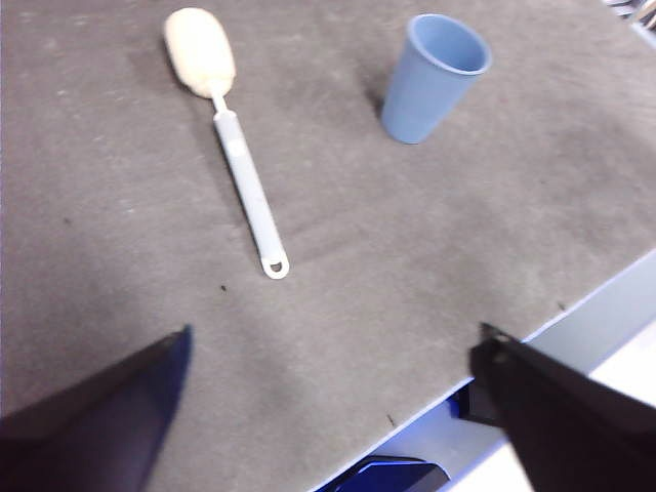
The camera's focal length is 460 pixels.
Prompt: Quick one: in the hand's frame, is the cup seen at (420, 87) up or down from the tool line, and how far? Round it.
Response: up by 6 cm

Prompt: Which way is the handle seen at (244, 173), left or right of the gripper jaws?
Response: left

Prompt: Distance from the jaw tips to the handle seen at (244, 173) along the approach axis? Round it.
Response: ~28 cm

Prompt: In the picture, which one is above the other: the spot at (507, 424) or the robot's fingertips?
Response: the robot's fingertips

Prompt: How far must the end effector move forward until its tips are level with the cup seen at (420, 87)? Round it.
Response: ~36 cm

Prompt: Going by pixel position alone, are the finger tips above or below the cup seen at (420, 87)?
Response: below

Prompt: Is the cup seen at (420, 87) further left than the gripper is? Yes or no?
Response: no

